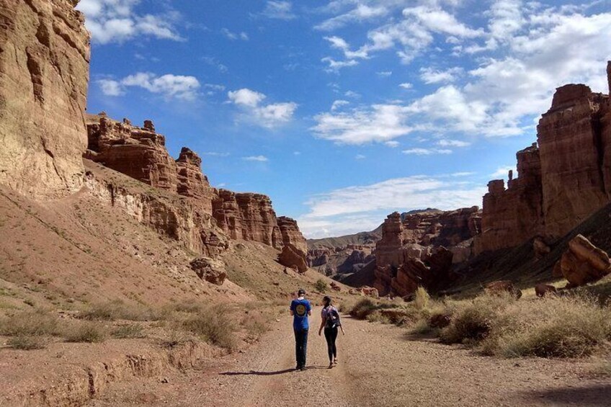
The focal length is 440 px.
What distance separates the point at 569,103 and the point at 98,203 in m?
51.8

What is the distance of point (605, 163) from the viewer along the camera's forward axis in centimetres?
4462

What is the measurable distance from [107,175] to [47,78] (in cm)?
1273

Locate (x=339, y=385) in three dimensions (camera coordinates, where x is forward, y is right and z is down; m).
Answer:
(8.66, 0.66, 3.58)

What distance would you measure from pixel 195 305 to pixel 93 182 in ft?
53.8

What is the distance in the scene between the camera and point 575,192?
4719 cm

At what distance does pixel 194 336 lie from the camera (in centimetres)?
1310

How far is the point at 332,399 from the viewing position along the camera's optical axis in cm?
752

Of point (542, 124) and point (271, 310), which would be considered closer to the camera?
point (271, 310)

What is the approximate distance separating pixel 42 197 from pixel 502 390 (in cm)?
3070

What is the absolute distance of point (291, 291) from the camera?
63250 mm

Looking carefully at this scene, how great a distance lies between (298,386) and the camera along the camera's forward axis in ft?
28.2

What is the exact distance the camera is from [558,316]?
9.68m

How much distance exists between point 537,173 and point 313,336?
60.7 meters

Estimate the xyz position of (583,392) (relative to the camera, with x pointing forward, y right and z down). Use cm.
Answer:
(648, 411, 279)

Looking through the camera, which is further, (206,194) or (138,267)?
(206,194)

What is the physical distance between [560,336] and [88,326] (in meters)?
10.8

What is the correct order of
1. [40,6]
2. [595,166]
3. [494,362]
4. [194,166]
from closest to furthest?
[494,362] < [40,6] < [595,166] < [194,166]

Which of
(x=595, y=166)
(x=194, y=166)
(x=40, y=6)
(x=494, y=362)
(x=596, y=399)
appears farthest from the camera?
(x=194, y=166)

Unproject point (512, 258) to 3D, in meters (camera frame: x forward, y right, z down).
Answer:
(48.91, 23.07, 6.10)

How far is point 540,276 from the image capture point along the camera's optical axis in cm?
3038

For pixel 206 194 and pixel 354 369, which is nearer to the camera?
pixel 354 369

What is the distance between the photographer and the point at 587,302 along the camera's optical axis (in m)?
10.2
